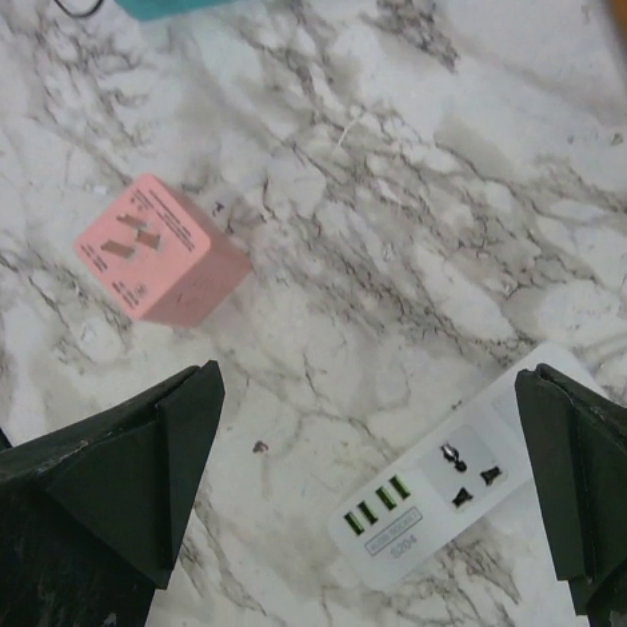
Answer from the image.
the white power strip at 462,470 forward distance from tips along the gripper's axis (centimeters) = 2.8
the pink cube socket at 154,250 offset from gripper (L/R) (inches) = left by 4.6
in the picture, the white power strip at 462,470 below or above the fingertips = below
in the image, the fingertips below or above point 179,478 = above
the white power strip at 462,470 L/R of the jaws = right
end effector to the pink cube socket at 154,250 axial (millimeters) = 120
